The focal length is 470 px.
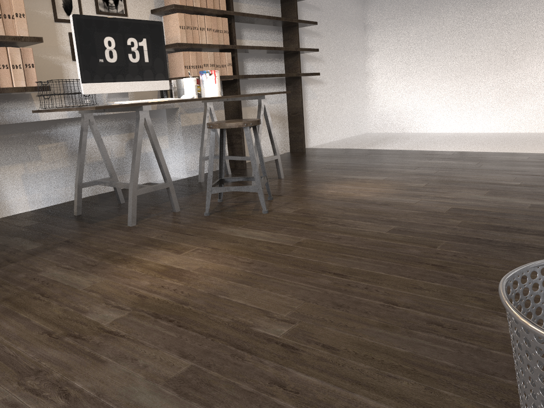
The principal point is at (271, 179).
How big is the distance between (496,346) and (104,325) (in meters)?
1.12

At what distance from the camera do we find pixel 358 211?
2.54m

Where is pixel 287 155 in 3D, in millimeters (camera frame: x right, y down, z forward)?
(161, -242, 4843)

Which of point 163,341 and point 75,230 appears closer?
point 163,341

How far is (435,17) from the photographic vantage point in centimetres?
573

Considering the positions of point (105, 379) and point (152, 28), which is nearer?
point (105, 379)

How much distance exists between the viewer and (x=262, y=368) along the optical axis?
1.18 metres

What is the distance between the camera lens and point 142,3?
3537mm

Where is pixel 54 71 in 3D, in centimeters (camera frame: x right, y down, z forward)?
(-141, -70, 304)

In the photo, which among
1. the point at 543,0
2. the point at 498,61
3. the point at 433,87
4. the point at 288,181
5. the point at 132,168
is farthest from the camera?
the point at 433,87

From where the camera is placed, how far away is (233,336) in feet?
4.41

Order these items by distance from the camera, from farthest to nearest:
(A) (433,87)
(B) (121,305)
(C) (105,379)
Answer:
(A) (433,87) → (B) (121,305) → (C) (105,379)

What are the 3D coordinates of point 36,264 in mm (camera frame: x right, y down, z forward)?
(-1033, 375, 2068)

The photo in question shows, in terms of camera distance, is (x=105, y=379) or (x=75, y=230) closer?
(x=105, y=379)

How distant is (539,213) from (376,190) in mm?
974

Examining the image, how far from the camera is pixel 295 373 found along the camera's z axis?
1149mm

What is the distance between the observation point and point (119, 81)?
2.90m

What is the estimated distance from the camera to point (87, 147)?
345 centimetres

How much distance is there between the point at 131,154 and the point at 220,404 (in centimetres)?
296

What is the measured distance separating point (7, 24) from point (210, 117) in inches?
63.3

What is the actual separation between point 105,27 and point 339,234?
1848mm

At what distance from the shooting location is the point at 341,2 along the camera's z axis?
19.1 ft

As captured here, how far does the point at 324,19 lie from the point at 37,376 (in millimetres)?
5088
